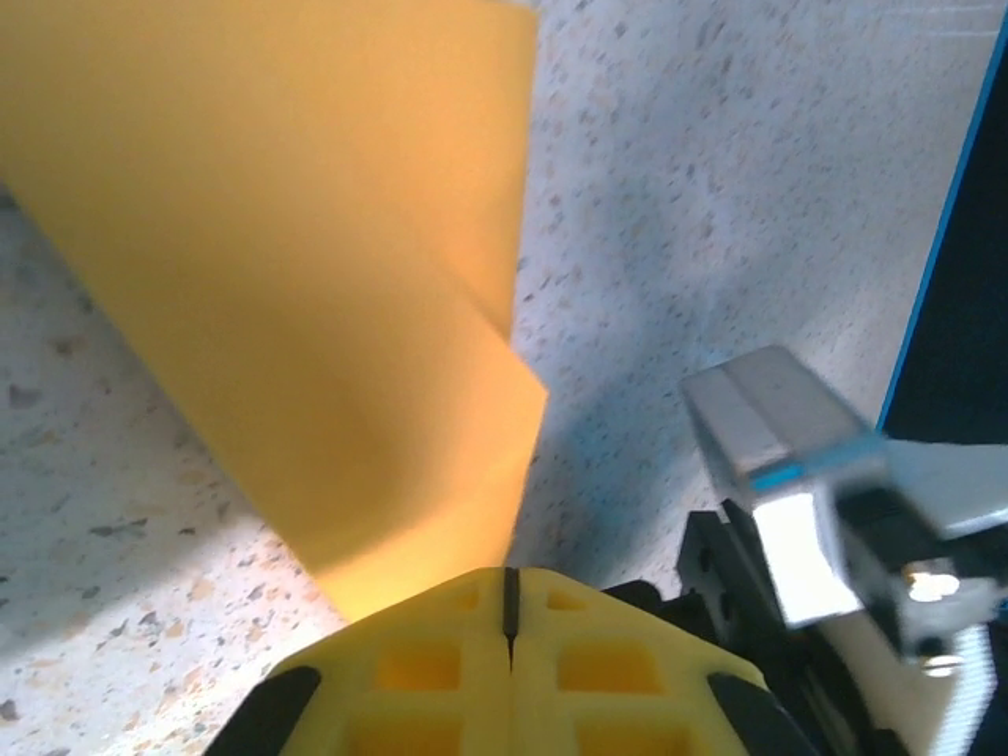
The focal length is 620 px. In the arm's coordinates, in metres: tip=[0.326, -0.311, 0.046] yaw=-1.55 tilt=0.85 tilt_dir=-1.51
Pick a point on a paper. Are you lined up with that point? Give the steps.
Paper: pixel (277, 185)
Going straight down, the gripper lands at: (379, 512)
Offset right in the picture ≈ -0.010 m
Offset up in the picture ≈ 0.059 m
Picture right, in the arm's axes = (cos(yaw), sin(yaw)) = (cos(-1.55), sin(-1.55)) = (0.021, -1.000)
Picture up, in the arm's axes = (-sin(yaw), cos(yaw)) = (1.000, 0.021)
Move = offset right * picture right + offset up * picture up = -0.010 * (0.021, -1.000) + 0.059 * (1.000, 0.021) = (0.059, 0.011) m
Target = tip + move = (0.326, -0.311) + (0.059, 0.011) = (0.385, -0.300) m
Distance to move = sqrt(0.059^2 + 0.011^2) = 0.060 m
Lined up (within 0.02 m)? 0.060 >= 0.02, so no
